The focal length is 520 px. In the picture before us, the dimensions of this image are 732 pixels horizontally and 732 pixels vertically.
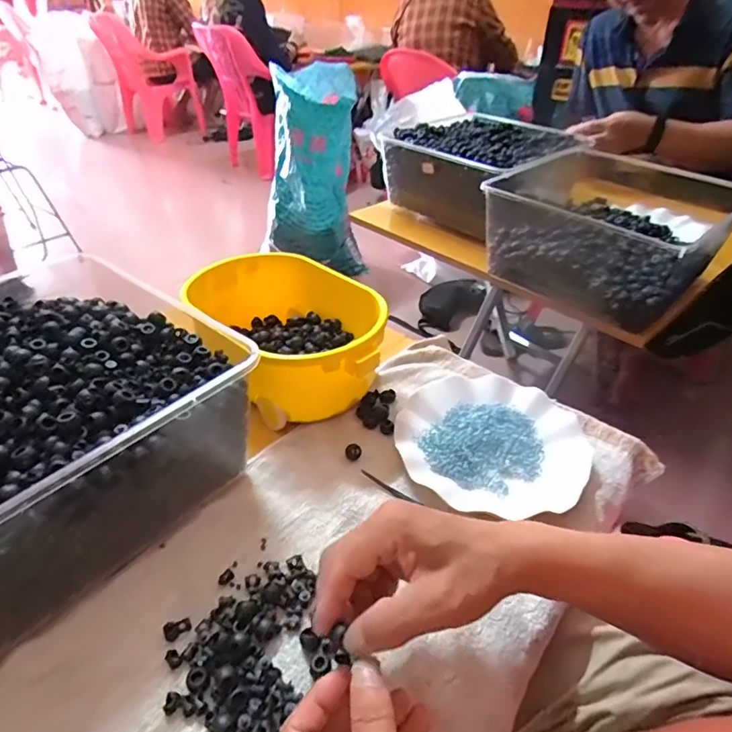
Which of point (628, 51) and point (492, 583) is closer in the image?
point (492, 583)

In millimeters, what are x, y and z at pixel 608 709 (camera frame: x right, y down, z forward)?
(178, 253, 385)

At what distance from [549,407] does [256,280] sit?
382mm

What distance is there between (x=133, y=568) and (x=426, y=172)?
80.1cm

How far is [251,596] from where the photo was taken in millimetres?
395

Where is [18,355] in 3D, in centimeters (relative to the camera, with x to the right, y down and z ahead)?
(-27.7, -0.8, 41.7)

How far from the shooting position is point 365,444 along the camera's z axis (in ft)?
1.741

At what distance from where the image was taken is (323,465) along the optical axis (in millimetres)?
512

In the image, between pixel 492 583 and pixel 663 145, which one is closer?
pixel 492 583

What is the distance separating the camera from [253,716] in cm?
33.3

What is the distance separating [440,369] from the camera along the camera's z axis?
0.618 metres

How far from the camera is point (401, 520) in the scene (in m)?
0.307

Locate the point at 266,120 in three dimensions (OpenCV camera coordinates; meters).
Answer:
(-0.488, -1.209, 2.580)

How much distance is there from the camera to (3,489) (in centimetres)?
33.5

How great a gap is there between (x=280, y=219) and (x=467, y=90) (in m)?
0.769

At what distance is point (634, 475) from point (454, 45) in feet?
6.475

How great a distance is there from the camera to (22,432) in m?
0.368

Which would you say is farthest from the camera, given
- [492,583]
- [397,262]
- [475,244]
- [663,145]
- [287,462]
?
[397,262]

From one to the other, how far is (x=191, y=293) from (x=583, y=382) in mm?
1208

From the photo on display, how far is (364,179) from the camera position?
2632 millimetres

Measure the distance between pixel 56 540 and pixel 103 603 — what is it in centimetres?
6.1

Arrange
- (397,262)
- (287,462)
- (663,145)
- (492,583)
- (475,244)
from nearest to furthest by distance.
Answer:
(492,583) → (287,462) → (475,244) → (663,145) → (397,262)

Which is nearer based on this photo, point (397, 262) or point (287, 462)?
point (287, 462)
